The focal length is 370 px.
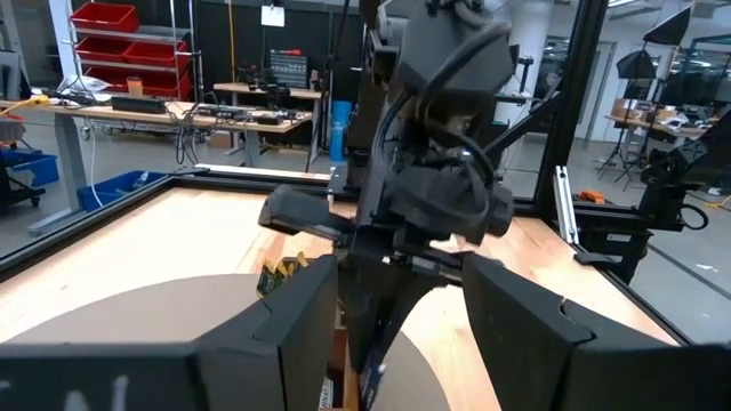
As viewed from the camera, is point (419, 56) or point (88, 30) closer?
point (419, 56)

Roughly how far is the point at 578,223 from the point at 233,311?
63.8cm

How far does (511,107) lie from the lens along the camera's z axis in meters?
3.643

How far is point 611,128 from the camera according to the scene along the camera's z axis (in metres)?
4.512

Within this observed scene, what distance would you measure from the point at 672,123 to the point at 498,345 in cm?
535.3

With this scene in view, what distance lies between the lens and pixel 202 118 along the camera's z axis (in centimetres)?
191.0

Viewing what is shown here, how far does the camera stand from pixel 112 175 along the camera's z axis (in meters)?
2.924

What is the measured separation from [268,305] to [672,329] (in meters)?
0.501

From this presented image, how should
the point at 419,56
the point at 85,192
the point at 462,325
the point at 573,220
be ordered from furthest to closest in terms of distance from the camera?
the point at 85,192 → the point at 573,220 → the point at 462,325 → the point at 419,56

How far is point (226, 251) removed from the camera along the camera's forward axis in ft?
1.606

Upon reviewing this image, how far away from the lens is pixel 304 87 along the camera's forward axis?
396.0 centimetres

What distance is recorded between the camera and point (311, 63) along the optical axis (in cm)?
410.2

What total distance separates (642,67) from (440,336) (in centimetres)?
520.1

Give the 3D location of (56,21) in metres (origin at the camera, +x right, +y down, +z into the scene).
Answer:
(-3.520, -2.118, 4.135)

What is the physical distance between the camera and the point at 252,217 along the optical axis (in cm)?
60.5

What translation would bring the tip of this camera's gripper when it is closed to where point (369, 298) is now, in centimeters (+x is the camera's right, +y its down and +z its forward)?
(-1.0, 3.8, 12.8)

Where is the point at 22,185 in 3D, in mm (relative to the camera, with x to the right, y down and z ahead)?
(-2356, -158, 2490)

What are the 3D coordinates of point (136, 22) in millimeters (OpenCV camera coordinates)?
(-2543, -2045, 4008)

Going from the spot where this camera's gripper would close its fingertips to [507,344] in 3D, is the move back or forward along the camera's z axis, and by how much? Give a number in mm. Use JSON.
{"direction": "back", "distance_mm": 31}

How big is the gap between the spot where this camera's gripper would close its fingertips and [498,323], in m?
0.034

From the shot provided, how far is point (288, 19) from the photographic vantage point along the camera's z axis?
4039 mm

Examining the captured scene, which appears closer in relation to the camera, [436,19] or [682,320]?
[436,19]

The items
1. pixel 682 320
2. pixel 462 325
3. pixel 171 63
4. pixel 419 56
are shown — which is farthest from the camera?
pixel 171 63

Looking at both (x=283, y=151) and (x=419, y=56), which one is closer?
(x=419, y=56)

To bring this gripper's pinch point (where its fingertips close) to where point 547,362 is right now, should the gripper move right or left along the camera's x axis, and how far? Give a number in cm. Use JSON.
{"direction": "right", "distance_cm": 2.1}

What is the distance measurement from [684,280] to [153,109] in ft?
10.762

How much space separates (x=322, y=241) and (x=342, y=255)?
12.45 inches
